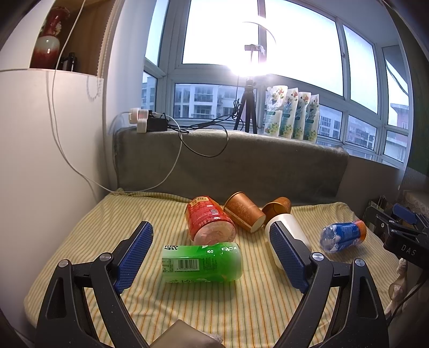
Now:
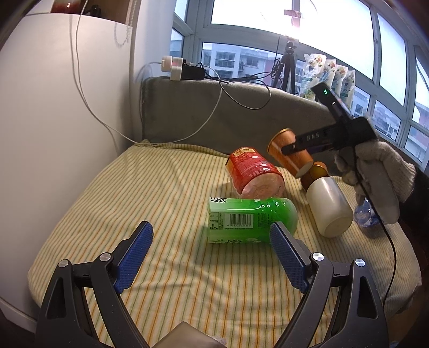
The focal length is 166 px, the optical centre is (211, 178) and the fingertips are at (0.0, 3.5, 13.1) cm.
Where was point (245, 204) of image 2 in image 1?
[193, 250]
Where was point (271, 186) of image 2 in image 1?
[222, 231]
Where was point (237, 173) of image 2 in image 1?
[191, 222]
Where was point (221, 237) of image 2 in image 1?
[175, 277]
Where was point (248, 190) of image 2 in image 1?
[200, 237]
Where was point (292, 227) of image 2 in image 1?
[237, 268]
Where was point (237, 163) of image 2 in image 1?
[192, 213]
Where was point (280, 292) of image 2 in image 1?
[231, 323]
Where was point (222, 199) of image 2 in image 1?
[174, 247]
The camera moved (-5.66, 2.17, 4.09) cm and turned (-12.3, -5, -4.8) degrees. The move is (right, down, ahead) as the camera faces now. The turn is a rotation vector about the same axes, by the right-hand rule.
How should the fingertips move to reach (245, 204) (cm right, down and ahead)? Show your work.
In image 1: (193, 250)
Lens distortion: too large to triangulate
Estimated depth ≈ 20.5 cm
Right of the camera = (x − centre x) × depth ÷ focal length = (245 − 211) × 20.5 ÷ 166 = 4.2 cm
Down from the camera = (y − centre y) × depth ÷ focal length = (204 − 178) × 20.5 ÷ 166 = 3.2 cm
From the fingertips = (right, down, depth) − fingertips = (4.2, 3.2, 20.5) − (0.0, 3.5, 13.1) = (4.2, -0.3, 7.4) cm
Between the fingers? no
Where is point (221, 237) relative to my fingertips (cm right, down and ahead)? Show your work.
In image 1: (175, 277)
Lens distortion: too large to triangulate
Estimated depth ≈ 19.1 cm
Right of the camera ≈ 1.1 cm
Down from the camera ≈ 7.1 cm
From the fingertips = (right, down, depth) − fingertips = (1.1, 7.1, 19.1) − (0.0, 3.5, 13.1) = (1.1, 3.6, 6.0) cm
Between the fingers? no
